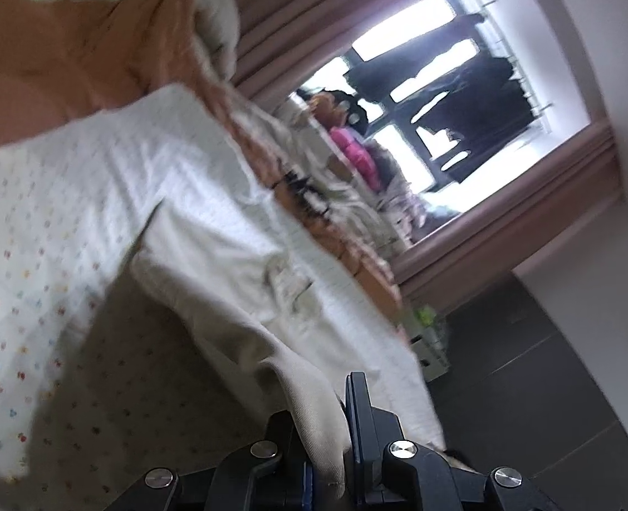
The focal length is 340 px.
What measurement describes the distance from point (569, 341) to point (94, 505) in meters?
2.212

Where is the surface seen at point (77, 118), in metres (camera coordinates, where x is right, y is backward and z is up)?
(-0.420, -0.469, 0.255)

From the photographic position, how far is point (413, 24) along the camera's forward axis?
2.026m

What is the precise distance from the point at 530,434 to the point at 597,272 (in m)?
1.184

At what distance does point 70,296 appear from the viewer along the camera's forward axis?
0.946ft

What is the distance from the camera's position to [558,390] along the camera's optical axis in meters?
1.425

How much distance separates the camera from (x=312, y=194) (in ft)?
3.577

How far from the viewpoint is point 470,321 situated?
217.0 cm

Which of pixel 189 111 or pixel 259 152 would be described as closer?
pixel 189 111

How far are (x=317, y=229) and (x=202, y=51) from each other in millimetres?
703

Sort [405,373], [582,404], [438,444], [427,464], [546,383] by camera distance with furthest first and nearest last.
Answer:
[546,383] > [582,404] > [405,373] > [438,444] > [427,464]

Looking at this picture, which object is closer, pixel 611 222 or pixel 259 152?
pixel 259 152

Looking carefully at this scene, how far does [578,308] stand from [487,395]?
31.94 inches

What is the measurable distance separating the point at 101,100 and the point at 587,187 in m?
2.616

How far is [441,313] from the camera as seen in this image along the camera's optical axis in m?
2.271

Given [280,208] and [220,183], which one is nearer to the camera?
[220,183]

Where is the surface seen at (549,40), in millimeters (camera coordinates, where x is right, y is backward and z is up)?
(1488, -1512, 1467)

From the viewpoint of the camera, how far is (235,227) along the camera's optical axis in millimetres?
772

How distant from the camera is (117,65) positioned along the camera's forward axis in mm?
643

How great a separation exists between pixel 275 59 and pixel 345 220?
2.941 feet

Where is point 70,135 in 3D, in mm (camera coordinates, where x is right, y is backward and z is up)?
(-398, -435, 208)

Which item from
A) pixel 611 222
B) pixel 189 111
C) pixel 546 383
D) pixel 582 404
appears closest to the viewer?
pixel 189 111

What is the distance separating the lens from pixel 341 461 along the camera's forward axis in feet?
0.253
